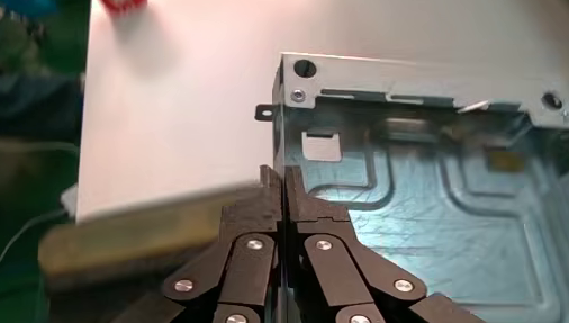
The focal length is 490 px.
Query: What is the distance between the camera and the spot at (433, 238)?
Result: 17.8 cm
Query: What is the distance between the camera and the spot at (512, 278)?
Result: 17.5 cm
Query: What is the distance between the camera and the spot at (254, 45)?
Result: 60.5 cm
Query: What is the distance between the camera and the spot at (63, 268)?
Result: 40.9 cm
